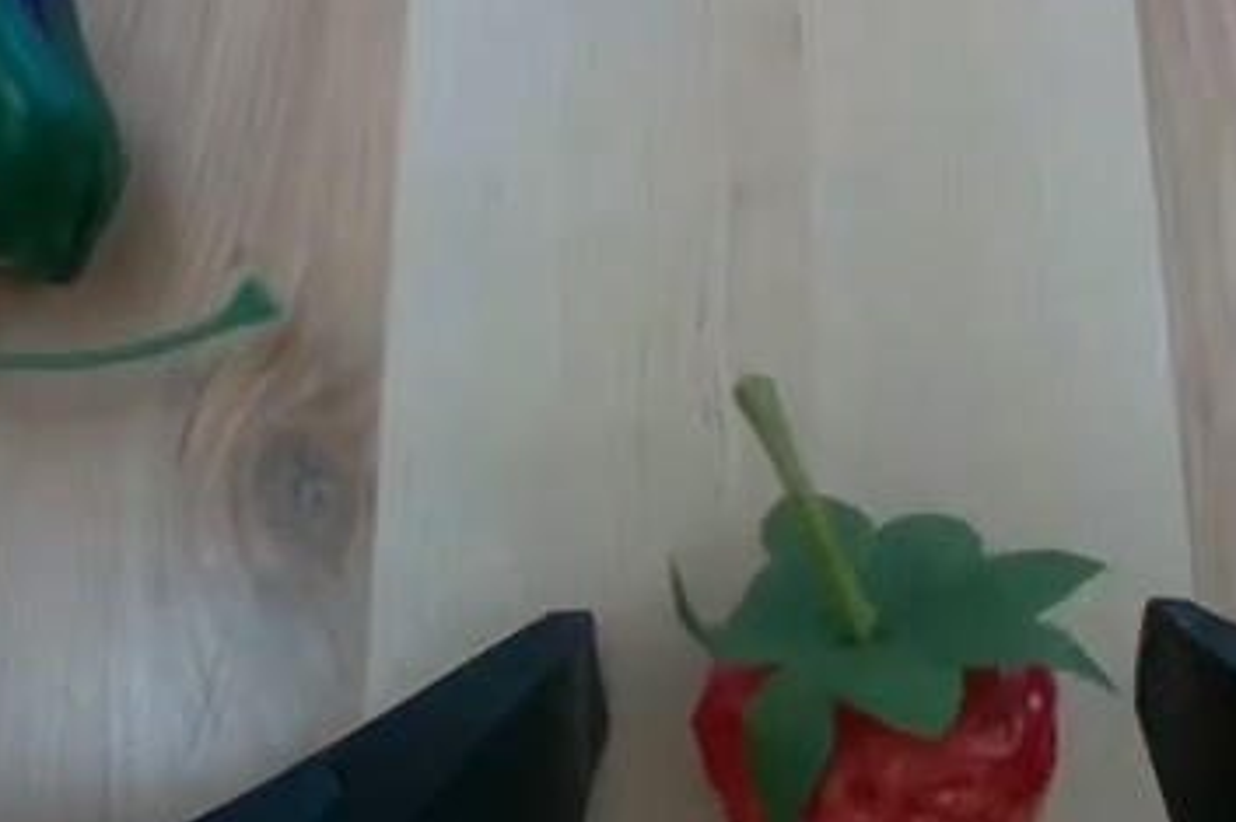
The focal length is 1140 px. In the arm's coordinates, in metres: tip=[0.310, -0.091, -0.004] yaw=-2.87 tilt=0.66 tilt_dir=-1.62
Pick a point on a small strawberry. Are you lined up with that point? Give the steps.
Small strawberry: at (877, 704)
Where the gripper would land if lowered vertically: (858, 656)
Gap right in the image ≈ -0.005 m
Gap up in the image ≈ -0.006 m
Image right, in the arm's axes = (cos(yaw), sin(yaw)) = (cos(-2.87), sin(-2.87)) = (-0.963, -0.268)
Image up, in the arm's axes = (-sin(yaw), cos(yaw)) = (0.268, -0.963)
Move = gap right × image right + gap up × image up = -0.005 × (-0.963, -0.268) + (-0.006) × (0.268, -0.963) = (0.003, 0.007) m
New position = tip + move = (0.310, -0.091) + (0.003, 0.007) = (0.313, -0.084) m
Distance to move = √(0.003² + 0.007²) = 0.008 m
Lined up (within 0.02 m)? 0.008 < 0.02, so yes
